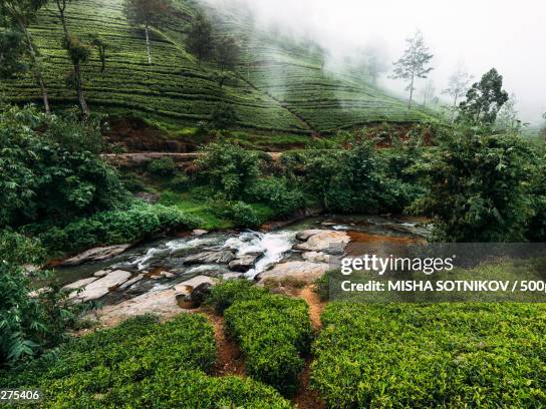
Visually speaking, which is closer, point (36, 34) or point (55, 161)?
point (55, 161)

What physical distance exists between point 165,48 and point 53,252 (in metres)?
56.9

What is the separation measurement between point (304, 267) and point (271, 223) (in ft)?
33.7

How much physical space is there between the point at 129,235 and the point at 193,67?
1894 inches

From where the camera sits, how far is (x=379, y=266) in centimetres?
1019

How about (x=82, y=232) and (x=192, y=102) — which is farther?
(x=192, y=102)

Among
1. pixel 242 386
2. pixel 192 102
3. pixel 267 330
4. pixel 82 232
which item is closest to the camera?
pixel 242 386

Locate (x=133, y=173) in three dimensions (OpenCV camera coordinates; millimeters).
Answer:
(-11087, -2442, 23370)

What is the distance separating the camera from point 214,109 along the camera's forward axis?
3844 centimetres

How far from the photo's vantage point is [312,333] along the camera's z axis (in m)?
6.84

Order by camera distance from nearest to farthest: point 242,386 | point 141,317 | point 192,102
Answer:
point 242,386 < point 141,317 < point 192,102

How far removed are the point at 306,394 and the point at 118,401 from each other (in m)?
3.25

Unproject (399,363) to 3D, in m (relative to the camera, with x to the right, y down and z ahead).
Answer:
(2.18, 2.73, 5.01)

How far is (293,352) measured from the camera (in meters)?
5.81

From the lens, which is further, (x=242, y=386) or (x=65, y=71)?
(x=65, y=71)

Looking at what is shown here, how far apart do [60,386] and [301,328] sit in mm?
4537

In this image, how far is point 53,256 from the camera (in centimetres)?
1405

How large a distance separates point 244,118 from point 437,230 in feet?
132

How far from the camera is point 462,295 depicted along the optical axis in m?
7.63

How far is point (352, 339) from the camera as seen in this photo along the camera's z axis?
5951mm

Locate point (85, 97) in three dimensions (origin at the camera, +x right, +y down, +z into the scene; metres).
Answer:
(-22.52, -12.86, 35.27)

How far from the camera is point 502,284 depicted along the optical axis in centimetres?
786

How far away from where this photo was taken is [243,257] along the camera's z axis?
14.4 metres
